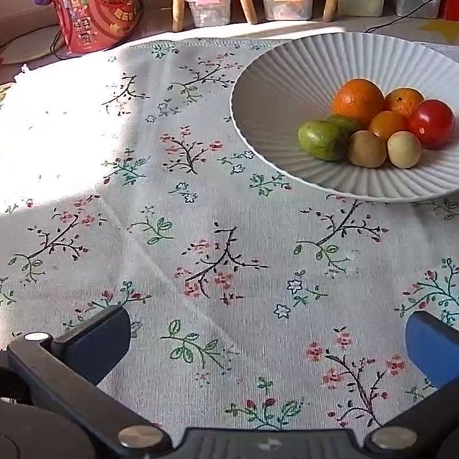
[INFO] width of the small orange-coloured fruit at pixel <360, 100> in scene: 1.4 inches
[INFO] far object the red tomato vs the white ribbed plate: the white ribbed plate
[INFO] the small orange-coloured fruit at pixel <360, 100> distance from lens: 12.1 inches
